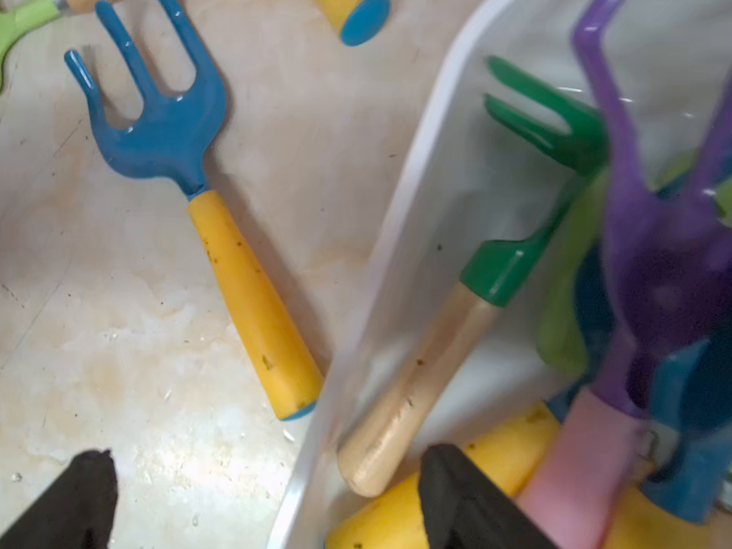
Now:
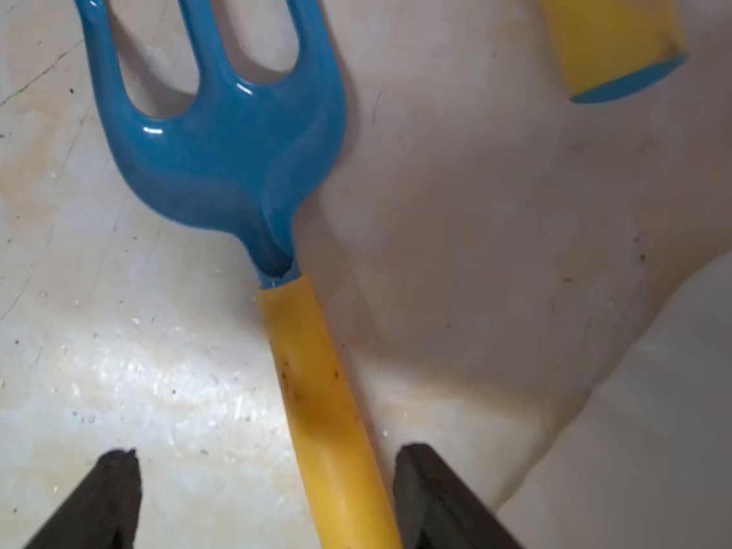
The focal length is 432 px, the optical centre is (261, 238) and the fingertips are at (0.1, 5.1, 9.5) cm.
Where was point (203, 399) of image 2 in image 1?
[180, 303]
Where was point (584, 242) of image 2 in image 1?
[394, 128]
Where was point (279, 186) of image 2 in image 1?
[191, 145]
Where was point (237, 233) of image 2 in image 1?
[170, 176]
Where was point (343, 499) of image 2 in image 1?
[254, 323]
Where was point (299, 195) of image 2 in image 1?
[204, 147]
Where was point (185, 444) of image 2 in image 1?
[173, 338]
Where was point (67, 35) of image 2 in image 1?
[81, 109]
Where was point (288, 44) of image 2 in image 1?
[191, 75]
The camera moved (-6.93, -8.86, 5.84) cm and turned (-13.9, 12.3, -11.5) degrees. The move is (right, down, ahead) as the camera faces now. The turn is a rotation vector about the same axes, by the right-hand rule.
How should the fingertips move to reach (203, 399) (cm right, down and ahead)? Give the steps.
Same point in image 1: (180, 303)
Lens distortion: small
Without the rotation = (180, 303) rotated by (13.9, -12.3, 11.5) degrees = (77, 170)
Shift in y = 170 - 399 = -229 px
Pixels from centre = 170 - 238 = -68 px
Depth = (focal length * move down - pixels from centre * move ahead) / shift = (432 * (-8.86) - (-68) * 5.84) / (-229) = (-3827.52 - (-397.12)) / (-229) = -3430.4 / (-229) = 15.0 cm
Right of the camera ~ -2.0 cm
Down from the camera ~ 5.2 cm
Offset = (right, down, depth) - fingertips = (-2.0, 5.2, 15.0) - (0.1, 5.1, 9.5) = (-2.1, 0.1, 5.5) cm
Is that point where the fingertips would close? no
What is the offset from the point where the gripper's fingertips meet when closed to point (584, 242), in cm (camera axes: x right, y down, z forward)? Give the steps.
Same point in image 1: (394, 128)
Lens distortion: small
Without the rotation = (394, 128) rotated by (13.9, -12.3, 11.5) degrees = (335, 38)
Shift in x = 335 - 584 = -249 px
Pixels from centre = 335 - 261 = 74 px
Depth = (focal length * move right - pixels from centre * move ahead) / shift = (432 * (-6.93) - 74 * 5.84) / (-249) = (-2993.76 - 432.16) / (-249) = -3425.92 / (-249) = 13.8 cm
Right of the camera = (x - centre x) * depth / focal length = (584 - 261) * 13.8 / 432 = 10.3 cm
Down from the camera = (y - centre y) * depth / focal length = (242 - 238) * 13.8 / 432 = 0.1 cm
Offset = (right, down, depth) - fingertips = (10.3, 0.1, 13.8) - (0.1, 5.1, 9.5) = (10.2, -5.0, 4.3) cm
Is that point where the fingertips would close? no
